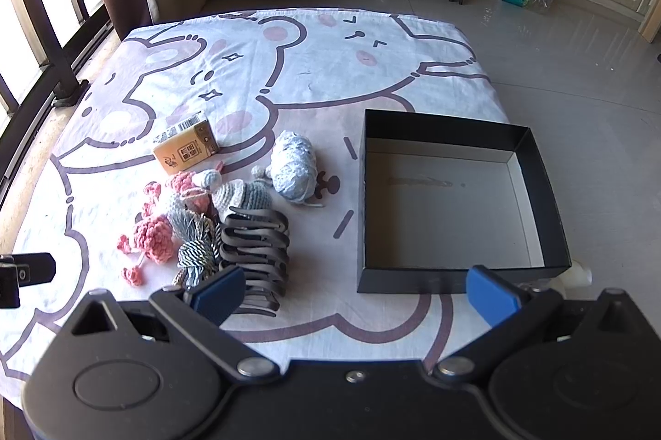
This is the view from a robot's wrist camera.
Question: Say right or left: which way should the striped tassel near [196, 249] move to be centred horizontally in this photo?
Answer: right

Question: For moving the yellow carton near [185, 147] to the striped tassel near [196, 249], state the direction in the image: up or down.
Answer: down

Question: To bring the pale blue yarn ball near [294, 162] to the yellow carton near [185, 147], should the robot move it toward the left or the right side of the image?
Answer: left

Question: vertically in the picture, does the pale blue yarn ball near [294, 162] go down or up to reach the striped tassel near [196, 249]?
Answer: down

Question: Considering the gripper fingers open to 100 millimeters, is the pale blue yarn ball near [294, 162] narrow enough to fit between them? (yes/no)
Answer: Yes.

